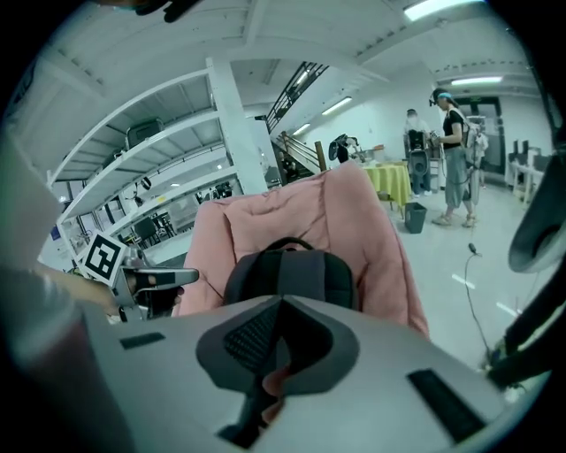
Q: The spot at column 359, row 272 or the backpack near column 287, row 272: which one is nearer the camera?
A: the backpack near column 287, row 272
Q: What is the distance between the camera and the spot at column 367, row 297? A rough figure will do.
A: 23cm
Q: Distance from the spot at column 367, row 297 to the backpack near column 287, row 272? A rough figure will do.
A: 18cm
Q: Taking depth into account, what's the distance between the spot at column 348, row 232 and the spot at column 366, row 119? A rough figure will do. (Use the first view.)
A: 434cm
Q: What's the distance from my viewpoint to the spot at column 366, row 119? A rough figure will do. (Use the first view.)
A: 269cm
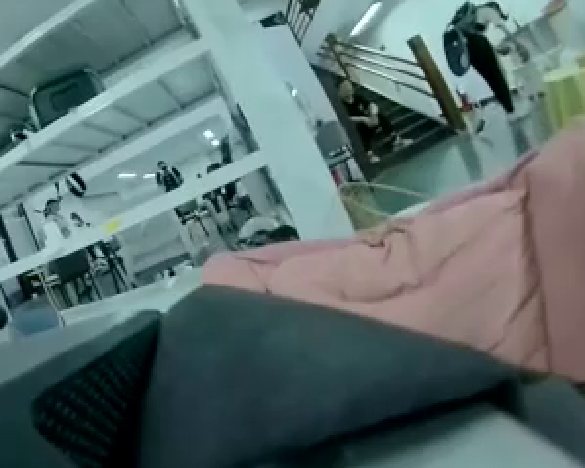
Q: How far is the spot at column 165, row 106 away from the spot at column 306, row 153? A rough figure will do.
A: 70cm
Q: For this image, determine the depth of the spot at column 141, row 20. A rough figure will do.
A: 99cm
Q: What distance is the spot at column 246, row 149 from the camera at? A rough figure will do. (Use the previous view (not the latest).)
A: 118cm
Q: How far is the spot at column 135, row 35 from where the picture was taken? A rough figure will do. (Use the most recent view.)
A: 108cm
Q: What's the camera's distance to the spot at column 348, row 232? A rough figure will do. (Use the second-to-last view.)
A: 33cm
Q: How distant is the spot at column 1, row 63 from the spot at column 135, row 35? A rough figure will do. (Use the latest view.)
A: 67cm
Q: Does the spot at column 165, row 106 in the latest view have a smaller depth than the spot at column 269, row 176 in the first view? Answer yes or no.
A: yes
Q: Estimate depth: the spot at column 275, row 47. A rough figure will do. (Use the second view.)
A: 296cm
